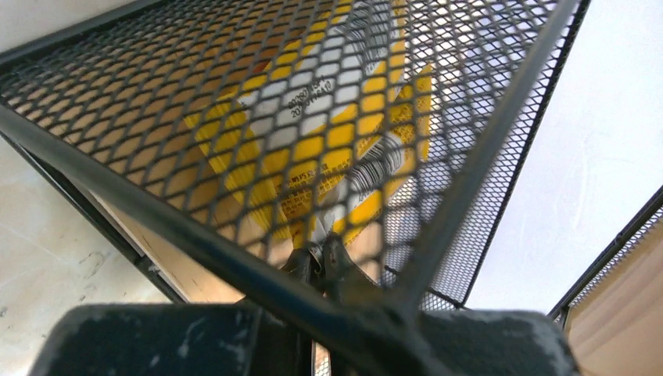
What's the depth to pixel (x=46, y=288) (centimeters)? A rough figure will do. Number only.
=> 10
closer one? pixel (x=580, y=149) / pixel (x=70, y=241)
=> pixel (x=70, y=241)
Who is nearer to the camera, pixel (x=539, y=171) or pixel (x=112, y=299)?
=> pixel (x=112, y=299)
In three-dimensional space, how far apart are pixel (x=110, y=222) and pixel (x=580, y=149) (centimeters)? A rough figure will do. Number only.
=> 43
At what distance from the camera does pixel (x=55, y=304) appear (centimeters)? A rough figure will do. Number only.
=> 10
